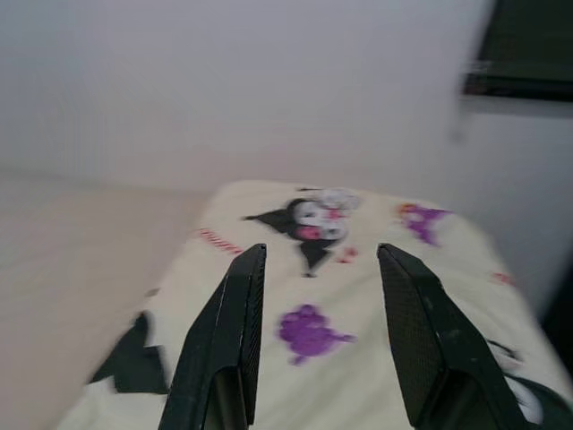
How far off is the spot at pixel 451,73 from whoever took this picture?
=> 82.6 centimetres
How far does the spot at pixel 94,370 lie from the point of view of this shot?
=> 52.9 centimetres
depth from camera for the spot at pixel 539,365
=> 52.2 centimetres
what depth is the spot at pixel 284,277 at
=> 64.4 centimetres
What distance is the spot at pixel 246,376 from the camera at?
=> 7.2 centimetres
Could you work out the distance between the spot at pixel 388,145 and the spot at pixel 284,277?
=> 44.6 centimetres
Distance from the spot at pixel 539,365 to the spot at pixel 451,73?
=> 61.4 centimetres
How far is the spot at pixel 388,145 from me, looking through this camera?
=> 88.9 centimetres
